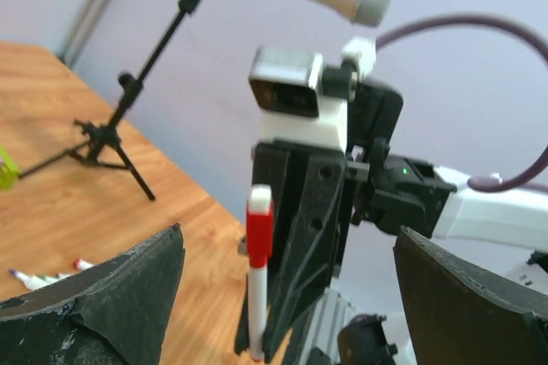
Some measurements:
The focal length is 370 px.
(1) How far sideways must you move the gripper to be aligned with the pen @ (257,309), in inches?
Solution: Left: 0.7 in.
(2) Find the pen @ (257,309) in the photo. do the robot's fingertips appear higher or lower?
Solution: Higher.
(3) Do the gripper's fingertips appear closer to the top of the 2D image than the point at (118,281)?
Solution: Yes.
